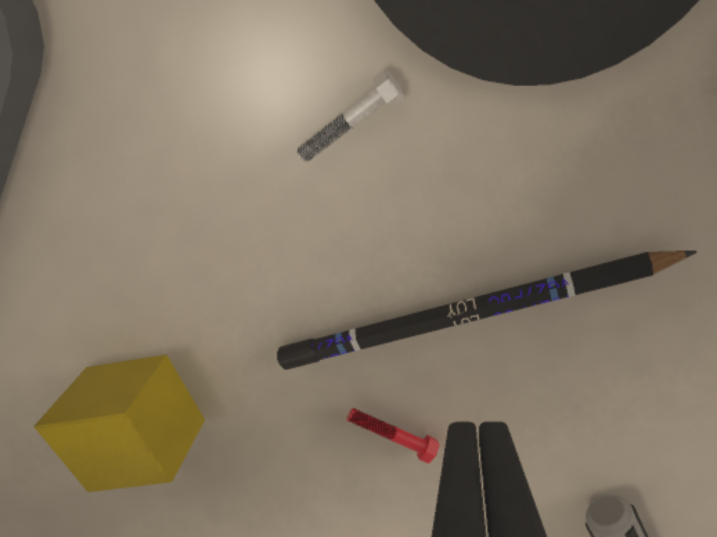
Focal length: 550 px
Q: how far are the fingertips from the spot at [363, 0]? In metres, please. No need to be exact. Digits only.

0.11

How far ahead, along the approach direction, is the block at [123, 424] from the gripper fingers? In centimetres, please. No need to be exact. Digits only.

3

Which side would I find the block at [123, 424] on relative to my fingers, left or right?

left

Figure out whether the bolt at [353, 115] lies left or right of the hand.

left

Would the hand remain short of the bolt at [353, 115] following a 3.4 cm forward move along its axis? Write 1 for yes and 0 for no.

1

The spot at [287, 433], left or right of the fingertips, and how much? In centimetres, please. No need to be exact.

7 to the left

